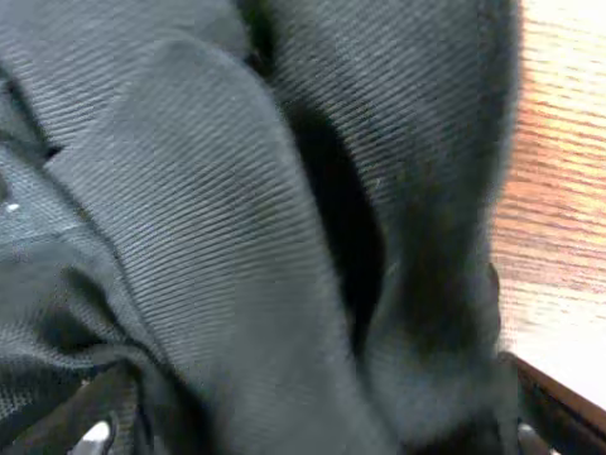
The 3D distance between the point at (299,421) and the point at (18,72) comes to 120 millimeters.
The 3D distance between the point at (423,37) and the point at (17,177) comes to 111 millimeters.
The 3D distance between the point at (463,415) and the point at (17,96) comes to 144 millimeters.
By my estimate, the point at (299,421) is 114 millimeters from the camera.
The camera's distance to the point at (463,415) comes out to 103 millimeters.
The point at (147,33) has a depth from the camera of 104 millimeters.
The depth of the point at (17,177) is 113 millimeters.
